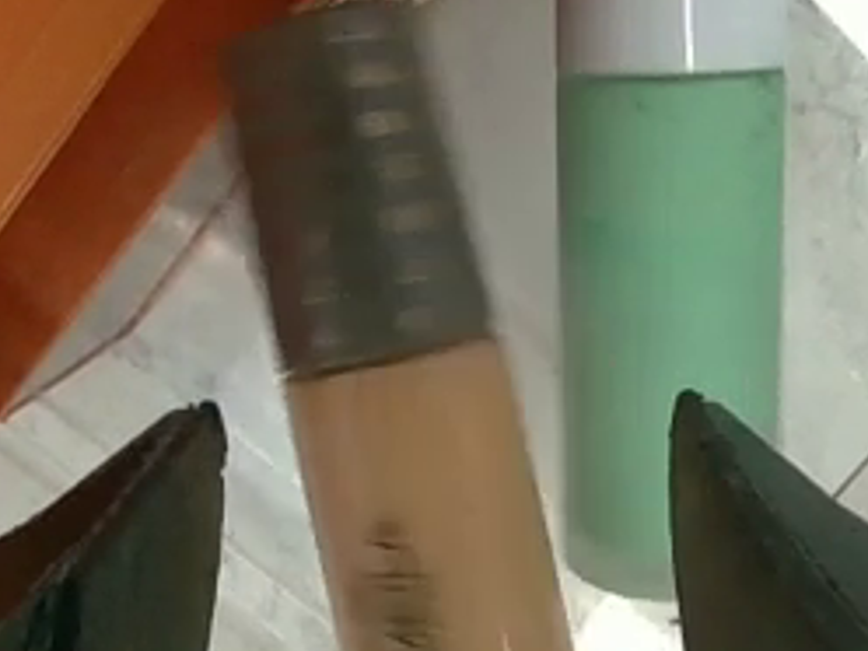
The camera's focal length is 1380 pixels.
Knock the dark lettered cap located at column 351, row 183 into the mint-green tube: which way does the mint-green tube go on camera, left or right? Right
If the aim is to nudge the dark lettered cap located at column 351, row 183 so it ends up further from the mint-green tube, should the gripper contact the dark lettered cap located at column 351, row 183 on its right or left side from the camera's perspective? Right
